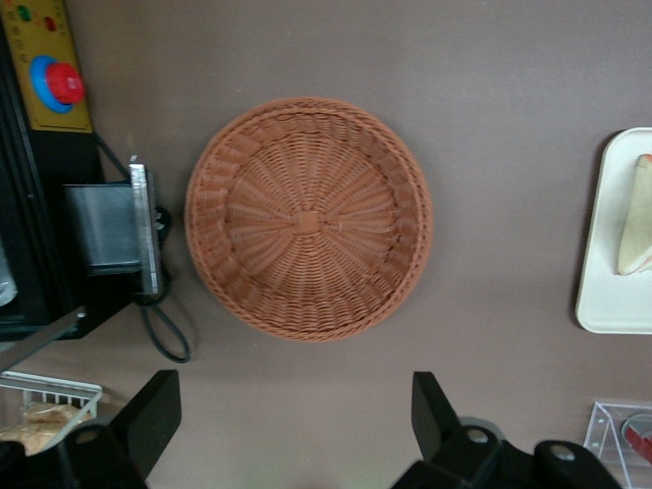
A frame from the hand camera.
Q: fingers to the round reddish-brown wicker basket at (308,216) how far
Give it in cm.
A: 35.3 centimetres
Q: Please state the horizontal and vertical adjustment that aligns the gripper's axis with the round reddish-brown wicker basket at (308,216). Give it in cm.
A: left by 1.2 centimetres and up by 3.7 centimetres
